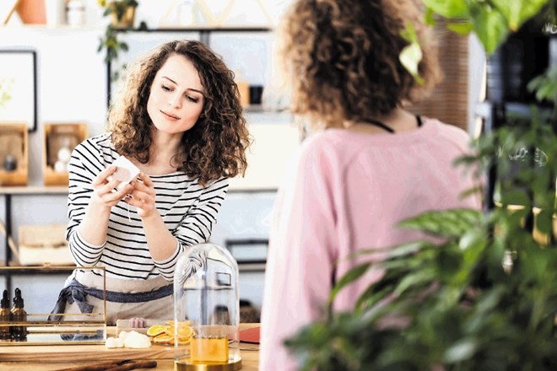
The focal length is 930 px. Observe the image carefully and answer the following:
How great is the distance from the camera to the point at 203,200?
9.26ft

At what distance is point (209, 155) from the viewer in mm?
2805

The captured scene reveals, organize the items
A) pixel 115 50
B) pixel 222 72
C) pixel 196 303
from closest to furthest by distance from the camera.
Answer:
pixel 196 303 < pixel 222 72 < pixel 115 50

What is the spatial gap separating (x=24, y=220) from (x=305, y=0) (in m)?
4.56

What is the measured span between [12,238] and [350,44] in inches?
182

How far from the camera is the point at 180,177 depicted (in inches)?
111

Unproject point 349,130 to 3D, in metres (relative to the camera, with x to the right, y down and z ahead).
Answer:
(0.12, -0.09, 1.57)

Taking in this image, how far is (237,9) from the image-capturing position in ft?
19.6

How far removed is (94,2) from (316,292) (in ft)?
15.5

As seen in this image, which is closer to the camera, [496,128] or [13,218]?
[496,128]

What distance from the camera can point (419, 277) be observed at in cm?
110

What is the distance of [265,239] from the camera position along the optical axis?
233 inches

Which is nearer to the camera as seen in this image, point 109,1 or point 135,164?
point 135,164

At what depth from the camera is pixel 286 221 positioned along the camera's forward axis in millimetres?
1534

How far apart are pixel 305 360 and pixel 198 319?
129cm

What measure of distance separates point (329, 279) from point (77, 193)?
140 centimetres

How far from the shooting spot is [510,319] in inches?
43.3

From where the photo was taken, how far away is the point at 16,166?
18.4 feet

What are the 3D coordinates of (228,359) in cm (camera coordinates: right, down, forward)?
(-12, 40, 215)

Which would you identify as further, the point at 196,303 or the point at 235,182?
the point at 235,182

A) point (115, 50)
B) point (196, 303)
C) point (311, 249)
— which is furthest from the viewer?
point (115, 50)

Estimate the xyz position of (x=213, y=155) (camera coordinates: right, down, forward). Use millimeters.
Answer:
(-199, -91, 2816)

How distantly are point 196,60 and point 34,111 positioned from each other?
10.7 ft
